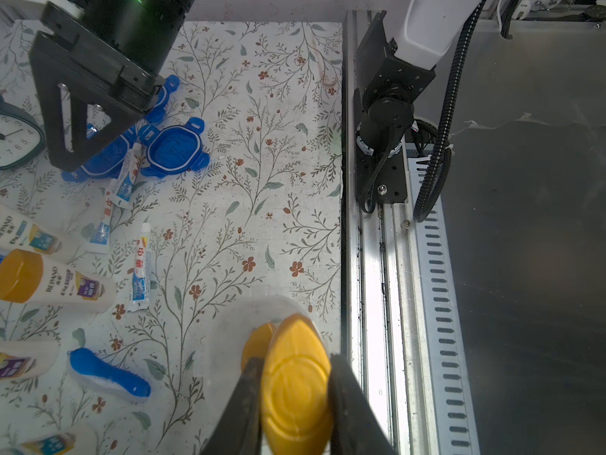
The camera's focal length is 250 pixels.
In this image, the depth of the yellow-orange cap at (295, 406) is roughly 70 millimeters.
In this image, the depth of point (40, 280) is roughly 234 millimeters.
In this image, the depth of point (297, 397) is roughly 72 millimeters.
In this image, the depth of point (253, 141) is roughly 408 millimeters.
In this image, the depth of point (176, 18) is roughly 199 millimeters.
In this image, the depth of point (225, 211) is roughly 365 millimeters.
